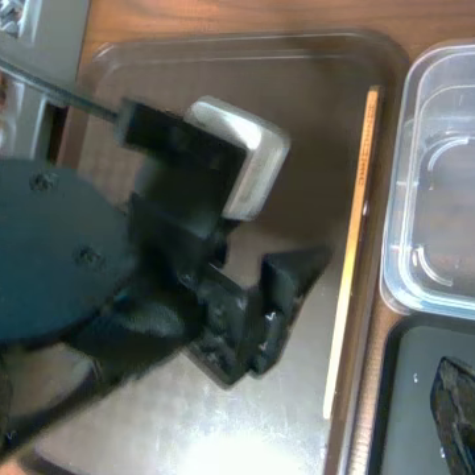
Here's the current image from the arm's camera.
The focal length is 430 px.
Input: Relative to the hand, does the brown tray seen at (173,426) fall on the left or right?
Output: Left
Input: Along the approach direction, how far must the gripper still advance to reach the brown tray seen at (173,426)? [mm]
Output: 173 millimeters
